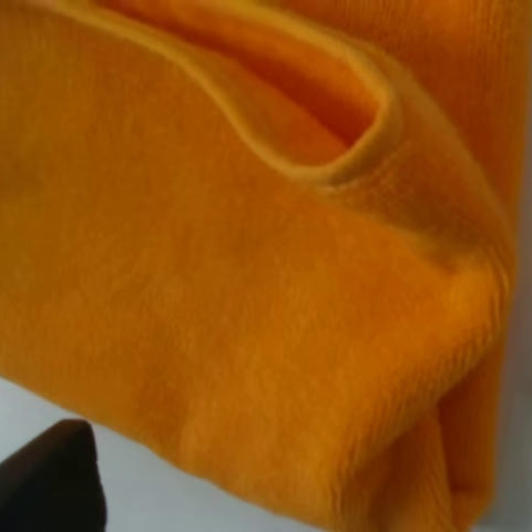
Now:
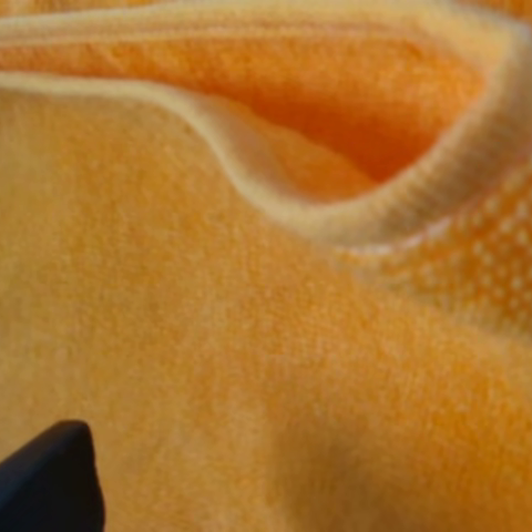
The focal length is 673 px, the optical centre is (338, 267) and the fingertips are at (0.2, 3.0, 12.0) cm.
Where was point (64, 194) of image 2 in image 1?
[83, 90]
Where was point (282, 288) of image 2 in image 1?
[253, 178]
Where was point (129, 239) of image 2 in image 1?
[133, 131]
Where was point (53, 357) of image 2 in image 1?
[61, 213]
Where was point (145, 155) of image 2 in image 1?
[154, 70]
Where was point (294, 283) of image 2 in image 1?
[263, 175]
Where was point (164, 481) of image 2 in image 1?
[146, 309]
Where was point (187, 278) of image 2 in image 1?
[178, 165]
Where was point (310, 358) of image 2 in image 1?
[273, 226]
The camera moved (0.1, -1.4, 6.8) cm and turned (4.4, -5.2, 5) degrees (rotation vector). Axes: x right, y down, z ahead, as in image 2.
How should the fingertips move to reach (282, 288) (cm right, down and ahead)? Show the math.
In image 1: (253, 178)
Lens distortion: small
With the camera's turn undone = (253, 178) rotated by (-4.4, 5.2, -5) degrees = (310, 236)
Shift in y = 236 − 288 = -52 px
Pixels from centre = 236 − 267 = -31 px
Depth = (focal length × move down − pixels from centre × move ahead) ÷ shift = (673 × (-1.4) − (-31) × 6.8) ÷ (-52) = (-942.2 − (-210.8)) ÷ (-52) = -731.4 ÷ (-52) = 14.1 cm
Right of the camera = (x − centre x) × depth ÷ focal length = (282 − 338) × 14.1 ÷ 673 = -1.2 cm
Down from the camera = (y − centre y) × depth ÷ focal length = (288 − 267) × 14.1 ÷ 673 = 0.4 cm
Offset = (right, down, depth) − fingertips = (-1.2, 0.4, 14.1) − (0.2, 3.0, 12.0) = (-1.4, -2.6, 2.1) cm
Between the fingers? no
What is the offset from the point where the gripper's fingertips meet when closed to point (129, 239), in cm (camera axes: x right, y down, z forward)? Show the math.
In image 1: (133, 131)
Lens distortion: small
With the camera's turn undone = (133, 131) rotated by (-4.4, 5.2, -5) degrees = (192, 202)
Shift in x = 192 − 129 = 63 px
Pixels from centre = 192 − 338 = -146 px
Depth = (focal length × move right − pixels from centre × move ahead) ÷ shift = (673 × 0.1 − (-146) × 6.8) ÷ 63 = (67.3 − (-992.8)) ÷ 63 = 1060.1 ÷ 63 = 16.8 cm
Right of the camera = (x − centre x) × depth ÷ focal length = (129 − 338) × 16.8 ÷ 673 = -5.2 cm
Down from the camera = (y − centre y) × depth ÷ focal length = (239 − 267) × 16.8 ÷ 673 = -0.7 cm
Offset = (right, down, depth) − fingertips = (-5.2, -0.7, 16.8) − (0.2, 3.0, 12.0) = (-5.4, -3.7, 4.8) cm
Between the fingers? no
